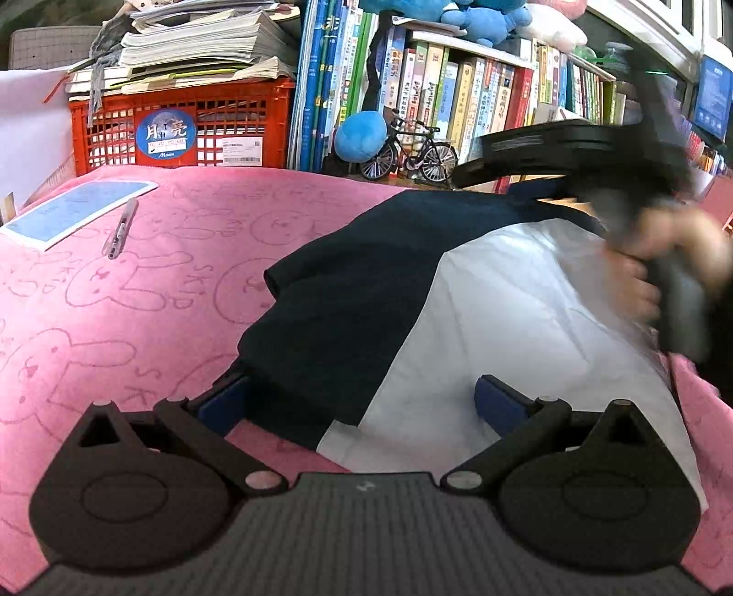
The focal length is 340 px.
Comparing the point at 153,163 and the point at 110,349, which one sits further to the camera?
the point at 153,163

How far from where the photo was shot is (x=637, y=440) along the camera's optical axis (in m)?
0.064

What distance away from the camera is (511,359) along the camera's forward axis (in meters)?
0.150

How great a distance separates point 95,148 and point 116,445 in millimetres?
550

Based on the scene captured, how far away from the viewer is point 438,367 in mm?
147

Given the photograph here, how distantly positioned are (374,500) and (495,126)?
0.557m

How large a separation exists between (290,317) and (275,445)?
0.055 m

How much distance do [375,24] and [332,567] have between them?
0.523 m

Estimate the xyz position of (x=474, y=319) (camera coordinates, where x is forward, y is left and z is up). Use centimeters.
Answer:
(16.3, -5.4, -1.1)

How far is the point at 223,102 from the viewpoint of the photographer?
1.228 ft

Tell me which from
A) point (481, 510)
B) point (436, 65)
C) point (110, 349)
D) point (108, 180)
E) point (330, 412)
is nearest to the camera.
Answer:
point (481, 510)

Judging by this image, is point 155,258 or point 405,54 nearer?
point 155,258

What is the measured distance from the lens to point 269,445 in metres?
0.126

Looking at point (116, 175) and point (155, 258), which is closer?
point (155, 258)

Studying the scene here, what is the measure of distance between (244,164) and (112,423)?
43.0 centimetres

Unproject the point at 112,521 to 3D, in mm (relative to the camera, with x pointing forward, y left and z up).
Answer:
(37, 44, -39)

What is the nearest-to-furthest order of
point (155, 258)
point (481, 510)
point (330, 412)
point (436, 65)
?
point (481, 510) < point (330, 412) < point (155, 258) < point (436, 65)

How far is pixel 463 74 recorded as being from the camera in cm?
42.9

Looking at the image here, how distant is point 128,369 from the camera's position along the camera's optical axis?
143 millimetres

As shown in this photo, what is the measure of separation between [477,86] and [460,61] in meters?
0.049

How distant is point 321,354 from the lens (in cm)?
13.7

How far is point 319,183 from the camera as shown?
1.323 feet

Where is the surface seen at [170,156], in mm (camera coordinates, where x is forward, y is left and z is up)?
(402, 277, 201)
